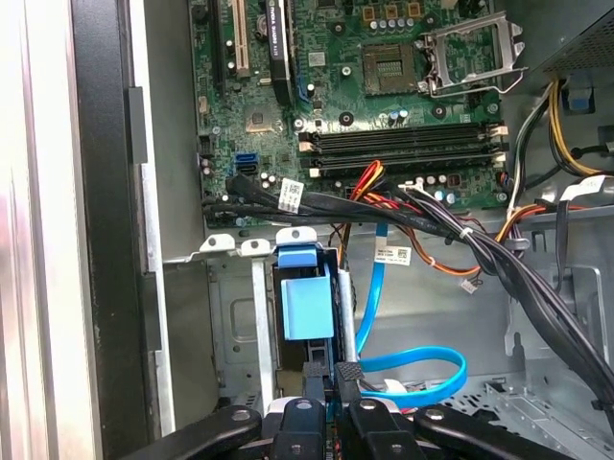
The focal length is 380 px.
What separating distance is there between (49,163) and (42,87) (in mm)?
67

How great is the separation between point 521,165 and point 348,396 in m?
0.26

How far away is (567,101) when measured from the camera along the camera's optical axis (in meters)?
0.31

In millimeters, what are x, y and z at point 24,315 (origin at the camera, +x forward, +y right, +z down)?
(327, -243, 71)

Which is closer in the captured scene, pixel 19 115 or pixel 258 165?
pixel 258 165

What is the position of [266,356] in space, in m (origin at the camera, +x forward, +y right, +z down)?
(0.167, -0.017, 0.054)

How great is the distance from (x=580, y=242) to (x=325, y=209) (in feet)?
0.51

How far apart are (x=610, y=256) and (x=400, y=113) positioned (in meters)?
0.17

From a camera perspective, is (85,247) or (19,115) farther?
(19,115)

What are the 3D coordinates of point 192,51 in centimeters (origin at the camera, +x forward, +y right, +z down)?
(31.1, -9.2, -15.1)

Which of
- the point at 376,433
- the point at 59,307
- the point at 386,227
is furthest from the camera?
the point at 59,307

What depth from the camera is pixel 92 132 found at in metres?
0.15

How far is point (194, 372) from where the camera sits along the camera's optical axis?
252 millimetres

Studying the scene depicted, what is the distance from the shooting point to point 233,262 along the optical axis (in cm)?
31.8

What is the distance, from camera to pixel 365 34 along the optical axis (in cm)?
30.8

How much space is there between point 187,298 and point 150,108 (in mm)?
141

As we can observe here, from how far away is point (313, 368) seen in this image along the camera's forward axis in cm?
15.8

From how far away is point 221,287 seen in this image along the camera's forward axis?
31.8 cm

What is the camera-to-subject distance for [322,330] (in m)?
0.16

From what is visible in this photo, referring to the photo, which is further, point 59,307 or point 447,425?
point 59,307

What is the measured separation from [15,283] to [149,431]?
26.3 cm

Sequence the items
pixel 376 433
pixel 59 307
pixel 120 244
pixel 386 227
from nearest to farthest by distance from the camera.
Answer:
pixel 376 433
pixel 120 244
pixel 386 227
pixel 59 307

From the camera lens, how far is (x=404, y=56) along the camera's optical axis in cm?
30.6
